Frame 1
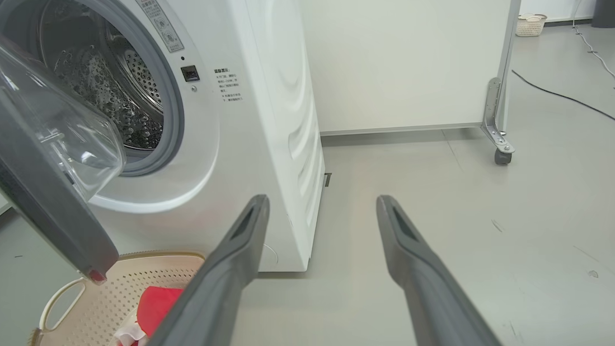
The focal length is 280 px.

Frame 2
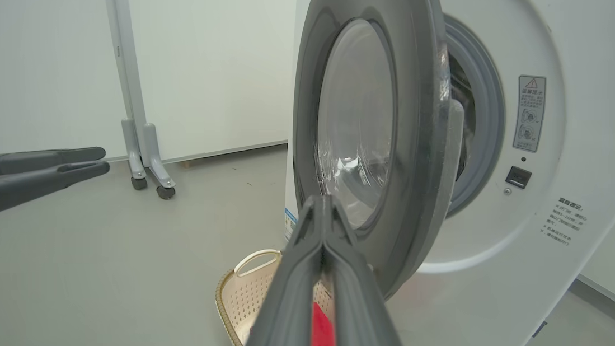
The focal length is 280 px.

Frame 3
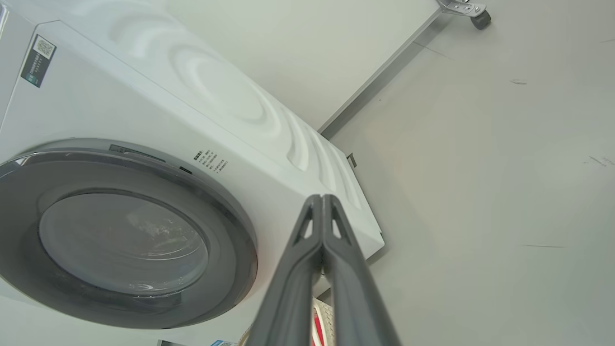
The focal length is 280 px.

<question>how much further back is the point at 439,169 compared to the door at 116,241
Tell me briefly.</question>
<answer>About 8.1 cm further away.</answer>
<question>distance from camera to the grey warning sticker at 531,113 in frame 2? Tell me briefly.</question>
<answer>Approximately 24.9 cm.</answer>
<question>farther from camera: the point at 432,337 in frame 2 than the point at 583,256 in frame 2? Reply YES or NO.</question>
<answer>YES</answer>
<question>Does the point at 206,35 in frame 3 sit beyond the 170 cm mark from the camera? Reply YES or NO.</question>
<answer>NO</answer>
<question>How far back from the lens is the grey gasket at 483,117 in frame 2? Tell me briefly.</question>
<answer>That's 28.6 cm.</answer>
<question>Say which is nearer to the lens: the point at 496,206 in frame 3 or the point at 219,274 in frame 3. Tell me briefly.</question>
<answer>The point at 496,206 in frame 3 is in front.</answer>
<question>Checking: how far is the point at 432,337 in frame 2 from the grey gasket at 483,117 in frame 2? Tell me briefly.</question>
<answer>30.2 cm</answer>
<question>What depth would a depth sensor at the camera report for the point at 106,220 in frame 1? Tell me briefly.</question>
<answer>52.9 cm.</answer>
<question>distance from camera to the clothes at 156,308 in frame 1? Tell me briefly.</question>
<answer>Its depth is about 43.1 cm.</answer>
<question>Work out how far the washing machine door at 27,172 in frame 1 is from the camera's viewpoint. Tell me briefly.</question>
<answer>Somewhere near 21.4 cm.</answer>
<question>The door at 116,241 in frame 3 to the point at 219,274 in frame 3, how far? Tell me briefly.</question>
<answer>About 20.2 cm.</answer>
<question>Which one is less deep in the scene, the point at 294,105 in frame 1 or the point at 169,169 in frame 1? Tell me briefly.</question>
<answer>It's the point at 169,169 in frame 1.</answer>
